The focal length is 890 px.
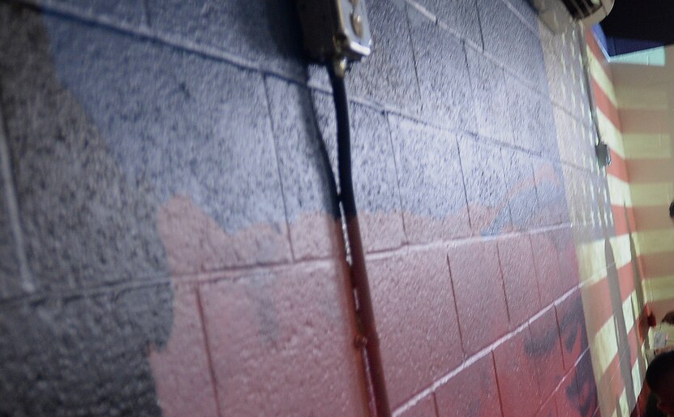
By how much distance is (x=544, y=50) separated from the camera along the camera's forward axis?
9.64 feet

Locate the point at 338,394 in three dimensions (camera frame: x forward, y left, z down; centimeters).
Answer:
(107, 0, 23)

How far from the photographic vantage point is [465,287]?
1.61m

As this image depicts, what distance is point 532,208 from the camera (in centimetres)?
230

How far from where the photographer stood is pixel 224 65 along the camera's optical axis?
960mm

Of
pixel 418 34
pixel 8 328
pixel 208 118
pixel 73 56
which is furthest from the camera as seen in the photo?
pixel 418 34

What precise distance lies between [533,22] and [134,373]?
2315mm

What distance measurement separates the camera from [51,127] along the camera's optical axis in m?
0.69

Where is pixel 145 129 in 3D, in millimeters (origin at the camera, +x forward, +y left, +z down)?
(804, 168, -68)

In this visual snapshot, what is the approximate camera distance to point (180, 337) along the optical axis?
0.79m

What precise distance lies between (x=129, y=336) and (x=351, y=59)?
0.58 metres

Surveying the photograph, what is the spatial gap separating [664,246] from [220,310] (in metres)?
5.24

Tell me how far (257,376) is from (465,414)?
0.70 meters

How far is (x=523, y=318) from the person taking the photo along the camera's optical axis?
6.64 ft

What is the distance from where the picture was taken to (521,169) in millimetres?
2248

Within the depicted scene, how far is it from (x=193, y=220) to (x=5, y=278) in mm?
244

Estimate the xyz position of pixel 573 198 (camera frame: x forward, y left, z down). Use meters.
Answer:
(3.04, -0.81, -0.03)

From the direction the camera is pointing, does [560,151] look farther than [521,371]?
Yes

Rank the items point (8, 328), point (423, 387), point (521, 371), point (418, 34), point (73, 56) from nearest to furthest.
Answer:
point (8, 328)
point (73, 56)
point (423, 387)
point (418, 34)
point (521, 371)

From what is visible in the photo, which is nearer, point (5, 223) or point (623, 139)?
point (5, 223)

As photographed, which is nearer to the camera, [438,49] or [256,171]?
[256,171]

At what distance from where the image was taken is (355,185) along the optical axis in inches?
47.4

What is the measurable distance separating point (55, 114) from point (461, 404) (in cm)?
99
